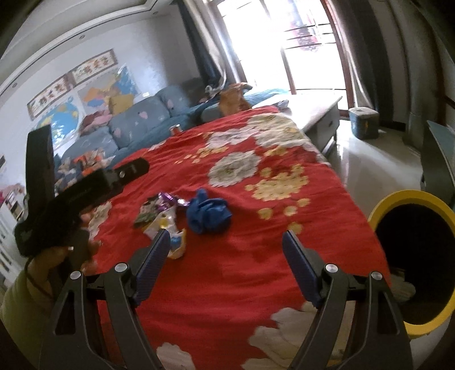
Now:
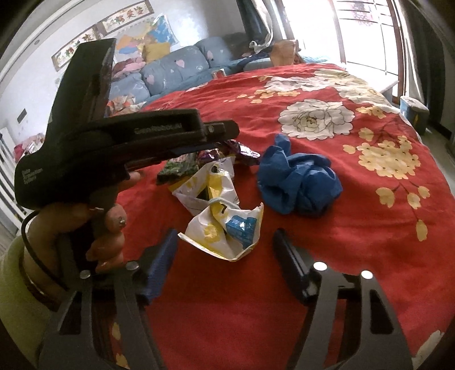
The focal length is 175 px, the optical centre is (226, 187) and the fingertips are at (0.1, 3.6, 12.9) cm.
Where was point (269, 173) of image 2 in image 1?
[190, 213]
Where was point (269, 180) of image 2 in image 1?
[191, 217]
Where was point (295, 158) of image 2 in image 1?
[203, 203]
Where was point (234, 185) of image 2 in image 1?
[175, 222]
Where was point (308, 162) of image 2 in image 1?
[209, 204]
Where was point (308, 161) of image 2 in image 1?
[209, 203]
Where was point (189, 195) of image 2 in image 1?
[152, 231]
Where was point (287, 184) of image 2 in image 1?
[198, 217]
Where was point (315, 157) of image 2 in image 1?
[214, 200]
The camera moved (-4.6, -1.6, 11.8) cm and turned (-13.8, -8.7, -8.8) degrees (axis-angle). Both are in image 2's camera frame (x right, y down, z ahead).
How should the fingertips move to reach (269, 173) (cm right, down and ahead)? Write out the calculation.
In image 1: (190, 213)
Lens distortion: small
With the camera's turn undone = (190, 213) rotated by (13.8, 8.7, 8.8) degrees = (217, 167)
Parallax in x = 217 - 269 = -52 px
Pixels from centre = 217 - 226 = -9 px
Depth = (focal length × move right - pixels from centre × move ahead) / parallax = (175 × (-4.6) - (-9) × 11.8) / (-52) = (-805 - (-106.2)) / (-52) = -698.8 / (-52) = 13.4 cm
Right of the camera = (x - centre x) × depth / focal length = (269 - 226) × 13.4 / 175 = 3.3 cm
Down from the camera = (y - centre y) × depth / focal length = (173 - 187) × 13.4 / 175 = -1.1 cm
Offset = (right, down, depth) - fingertips = (3.3, -1.1, 13.4) - (0.1, 3.6, 12.9) = (3.2, -4.7, 0.5) cm
Between the fingers? no
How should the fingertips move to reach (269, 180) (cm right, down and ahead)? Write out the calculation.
In image 1: (191, 217)
Lens distortion: small
With the camera's turn undone = (191, 217) rotated by (13.8, 8.7, 8.8) degrees = (217, 171)
Parallax in x = 217 - 269 = -52 px
Pixels from centre = 217 - 226 = -9 px
Depth = (focal length × move right - pixels from centre × move ahead) / parallax = (175 × (-4.6) - (-9) × 11.8) / (-52) = (-805 - (-106.2)) / (-52) = -698.8 / (-52) = 13.4 cm
Right of the camera = (x - centre x) × depth / focal length = (269 - 226) × 13.4 / 175 = 3.3 cm
Down from the camera = (y - centre y) × depth / focal length = (180 - 187) × 13.4 / 175 = -0.5 cm
Offset = (right, down, depth) - fingertips = (3.3, -0.5, 13.4) - (0.1, 3.6, 12.9) = (3.2, -4.1, 0.5) cm
Between the fingers? no
